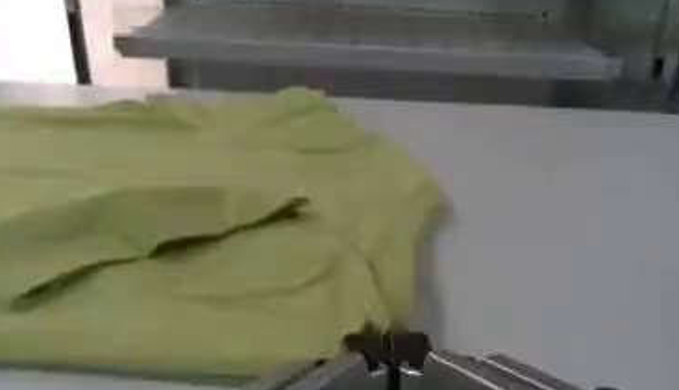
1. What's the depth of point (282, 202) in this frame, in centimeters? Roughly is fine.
approximately 35 centimeters
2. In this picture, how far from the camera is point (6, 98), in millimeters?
approximately 549 millimeters
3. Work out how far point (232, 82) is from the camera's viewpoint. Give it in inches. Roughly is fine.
approximately 58 inches
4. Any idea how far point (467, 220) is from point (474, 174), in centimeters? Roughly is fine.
approximately 7 centimeters
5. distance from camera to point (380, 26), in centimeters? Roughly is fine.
approximately 124 centimeters
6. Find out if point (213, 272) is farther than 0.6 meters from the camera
no
